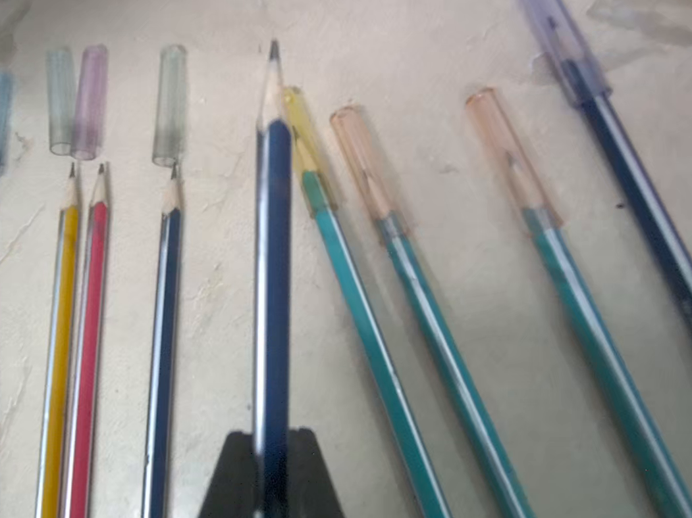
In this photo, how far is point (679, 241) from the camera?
0.472 ft

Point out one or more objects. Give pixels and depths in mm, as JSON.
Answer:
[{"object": "dark blue pencil", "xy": [274, 231], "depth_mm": 105}]

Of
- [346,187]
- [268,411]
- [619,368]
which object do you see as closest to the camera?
[268,411]

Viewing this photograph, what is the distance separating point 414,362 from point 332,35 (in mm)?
117

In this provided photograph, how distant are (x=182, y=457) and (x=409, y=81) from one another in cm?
14.5

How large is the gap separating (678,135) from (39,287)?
0.746 feet

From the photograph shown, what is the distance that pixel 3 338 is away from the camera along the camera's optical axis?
15.7 centimetres

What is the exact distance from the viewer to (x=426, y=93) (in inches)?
6.40

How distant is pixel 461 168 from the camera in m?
0.157

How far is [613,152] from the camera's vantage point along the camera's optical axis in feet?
0.491

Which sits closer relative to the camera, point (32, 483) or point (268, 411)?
point (268, 411)

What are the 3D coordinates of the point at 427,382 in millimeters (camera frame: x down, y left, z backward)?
(34, -23, -146)

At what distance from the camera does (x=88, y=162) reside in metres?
0.168

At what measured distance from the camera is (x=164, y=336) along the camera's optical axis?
148 mm

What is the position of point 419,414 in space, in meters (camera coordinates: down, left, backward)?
(0.043, -0.020, -0.145)

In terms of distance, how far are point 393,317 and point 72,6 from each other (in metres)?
0.197

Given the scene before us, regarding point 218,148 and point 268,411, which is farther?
point 218,148

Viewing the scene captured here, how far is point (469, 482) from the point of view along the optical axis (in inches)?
5.55
